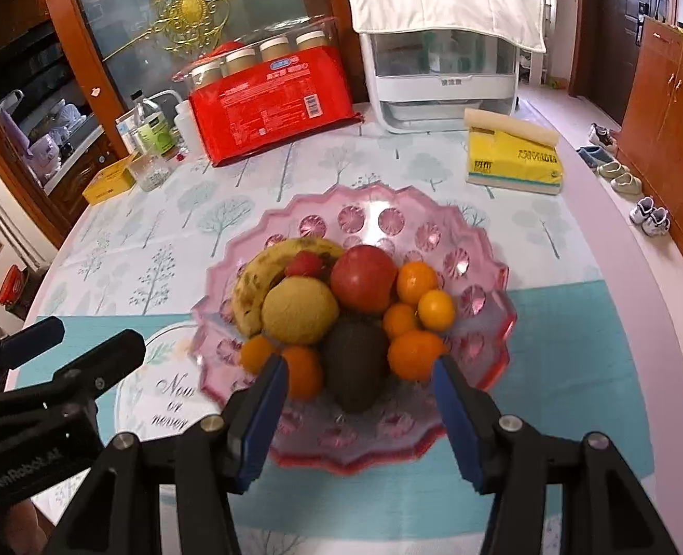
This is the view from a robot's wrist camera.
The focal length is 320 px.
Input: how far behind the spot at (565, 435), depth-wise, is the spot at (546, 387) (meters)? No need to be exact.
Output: 0.03
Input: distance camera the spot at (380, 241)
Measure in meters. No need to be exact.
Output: 0.33
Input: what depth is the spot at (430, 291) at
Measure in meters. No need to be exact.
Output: 0.26
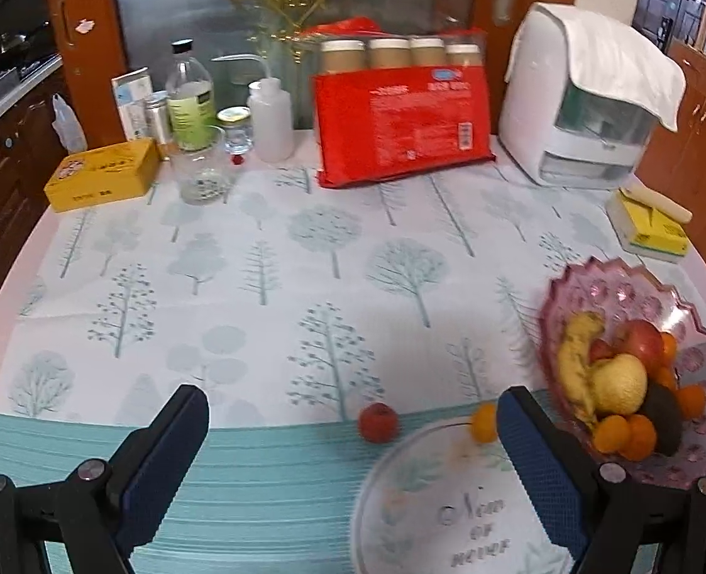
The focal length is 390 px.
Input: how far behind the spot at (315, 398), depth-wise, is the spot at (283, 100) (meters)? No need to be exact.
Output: 0.17
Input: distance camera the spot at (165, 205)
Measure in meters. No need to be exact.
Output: 0.49
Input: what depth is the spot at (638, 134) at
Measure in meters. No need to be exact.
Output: 0.50
